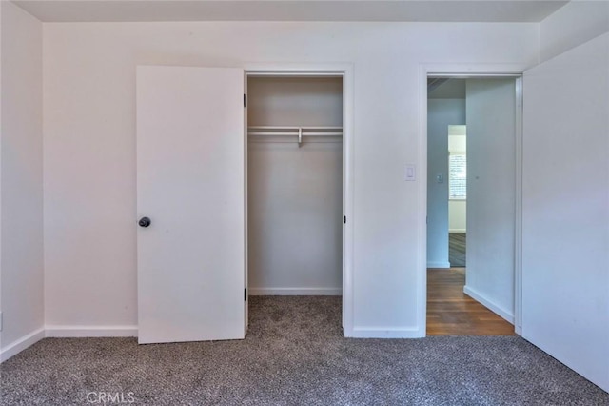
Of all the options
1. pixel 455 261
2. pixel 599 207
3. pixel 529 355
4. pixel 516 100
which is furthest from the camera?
pixel 455 261

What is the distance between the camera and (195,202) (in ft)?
6.94

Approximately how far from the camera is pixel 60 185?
2197mm

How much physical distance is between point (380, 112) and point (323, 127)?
84 cm

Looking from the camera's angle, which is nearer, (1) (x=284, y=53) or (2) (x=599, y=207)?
(2) (x=599, y=207)

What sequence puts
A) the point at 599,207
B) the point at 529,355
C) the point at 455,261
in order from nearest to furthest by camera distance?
the point at 599,207, the point at 529,355, the point at 455,261

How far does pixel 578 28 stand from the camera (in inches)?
75.5

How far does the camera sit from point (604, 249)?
1653mm

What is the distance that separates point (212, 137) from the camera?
211 centimetres

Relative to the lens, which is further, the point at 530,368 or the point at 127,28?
the point at 127,28

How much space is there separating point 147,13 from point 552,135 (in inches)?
118

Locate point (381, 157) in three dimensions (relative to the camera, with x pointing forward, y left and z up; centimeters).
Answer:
(219, -59, 35)

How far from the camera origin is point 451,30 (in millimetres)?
2180

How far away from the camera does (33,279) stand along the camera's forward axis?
212cm

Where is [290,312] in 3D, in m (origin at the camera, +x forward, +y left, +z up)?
(2.67, 0.13, -1.03)

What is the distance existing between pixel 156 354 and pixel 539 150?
3.09 meters

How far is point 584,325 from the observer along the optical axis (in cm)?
175

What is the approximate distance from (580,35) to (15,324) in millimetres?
4355

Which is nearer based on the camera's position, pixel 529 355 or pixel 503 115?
pixel 529 355

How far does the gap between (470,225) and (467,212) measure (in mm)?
152

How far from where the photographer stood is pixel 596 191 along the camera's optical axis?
169 cm

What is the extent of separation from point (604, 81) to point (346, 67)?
61.2 inches

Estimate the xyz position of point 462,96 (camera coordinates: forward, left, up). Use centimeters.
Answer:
(406, -227, 152)
